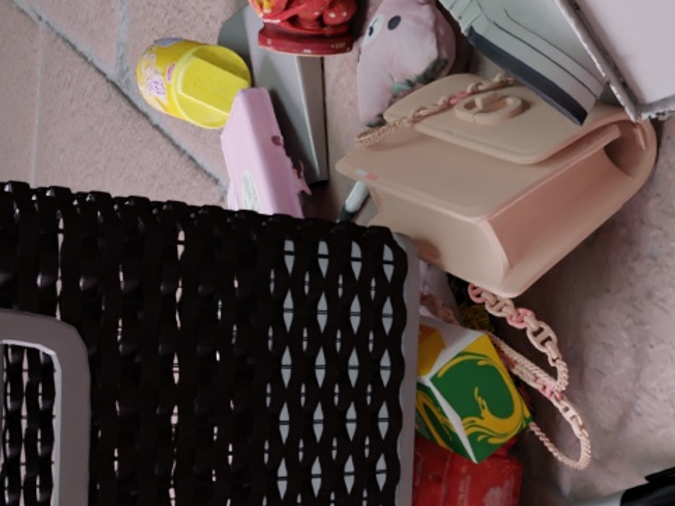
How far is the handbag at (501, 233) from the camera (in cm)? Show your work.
Endpoints: (546, 103), (548, 451)
Real span ≈ 19.7 cm
Apparent span = √((548 − 546)² + (451 − 103)²) = 348 px
Focal length ≈ 1280 px
Depth = focal length × real span / apparent span = 1280 × 19.7 / 348 = 72.5 cm
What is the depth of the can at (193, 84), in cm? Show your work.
Endpoints: (136, 83), (251, 83)
Real span ≈ 9.7 cm
Apparent span = 251 − 136 = 115 px
Depth = focal length × real span / apparent span = 1280 × 9.7 / 115 = 108.0 cm
